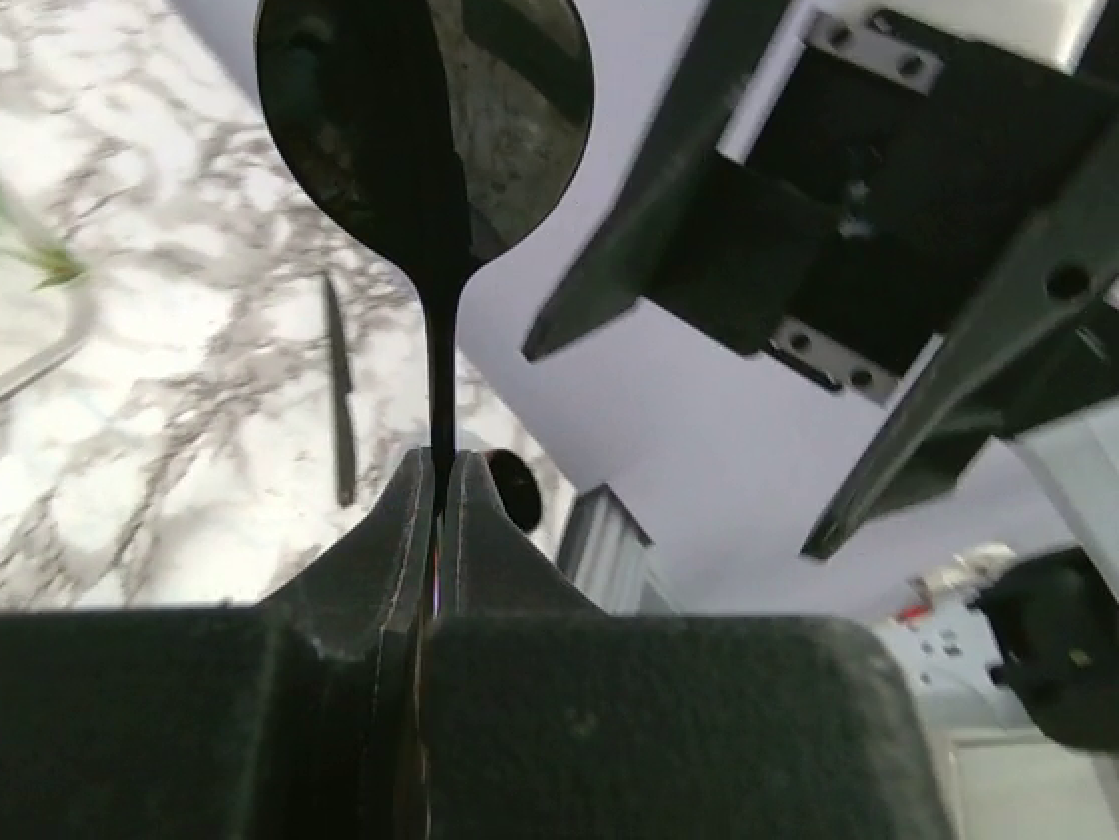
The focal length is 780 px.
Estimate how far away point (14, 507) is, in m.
0.41
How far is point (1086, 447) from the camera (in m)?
0.32
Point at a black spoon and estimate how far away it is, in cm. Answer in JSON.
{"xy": [425, 56], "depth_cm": 10.4}
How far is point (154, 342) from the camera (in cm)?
52.1
